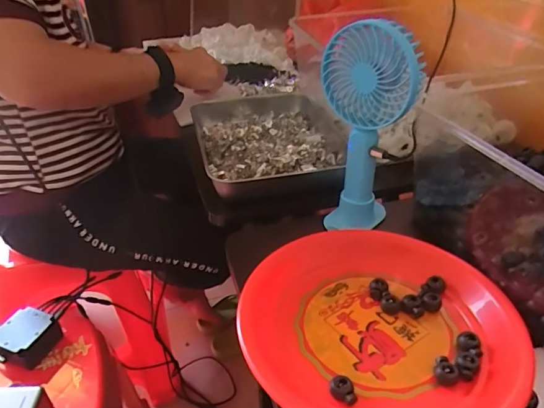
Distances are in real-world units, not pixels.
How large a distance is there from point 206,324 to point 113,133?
2.130 feet

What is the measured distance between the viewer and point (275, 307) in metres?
0.37

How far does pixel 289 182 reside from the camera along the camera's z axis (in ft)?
1.70

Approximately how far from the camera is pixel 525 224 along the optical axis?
0.39 meters

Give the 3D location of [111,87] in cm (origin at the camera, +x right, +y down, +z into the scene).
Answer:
(-21.0, -15.2, 55.5)

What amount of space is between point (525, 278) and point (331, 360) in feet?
0.59

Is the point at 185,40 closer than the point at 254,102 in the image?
No

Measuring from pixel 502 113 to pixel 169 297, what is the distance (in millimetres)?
996

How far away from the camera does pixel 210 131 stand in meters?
0.66

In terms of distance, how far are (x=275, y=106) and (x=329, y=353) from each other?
47.5cm

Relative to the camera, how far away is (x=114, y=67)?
1.808 ft

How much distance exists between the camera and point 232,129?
0.67m

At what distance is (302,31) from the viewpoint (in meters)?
0.75

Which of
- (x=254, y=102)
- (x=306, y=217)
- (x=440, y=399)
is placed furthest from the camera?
(x=254, y=102)

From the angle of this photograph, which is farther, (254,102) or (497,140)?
(254,102)

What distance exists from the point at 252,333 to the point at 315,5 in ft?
2.68

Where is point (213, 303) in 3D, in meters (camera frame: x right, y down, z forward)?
(-0.182, 0.310, 1.323)

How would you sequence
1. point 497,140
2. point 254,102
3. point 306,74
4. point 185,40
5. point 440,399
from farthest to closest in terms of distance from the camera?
point 185,40, point 306,74, point 254,102, point 497,140, point 440,399

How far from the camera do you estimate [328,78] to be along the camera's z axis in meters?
0.44

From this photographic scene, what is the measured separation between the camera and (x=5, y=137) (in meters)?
0.65

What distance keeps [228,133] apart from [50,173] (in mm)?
310

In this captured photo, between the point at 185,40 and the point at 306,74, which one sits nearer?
the point at 306,74

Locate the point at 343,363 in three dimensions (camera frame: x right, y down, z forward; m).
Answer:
(0.057, 0.127, 0.339)
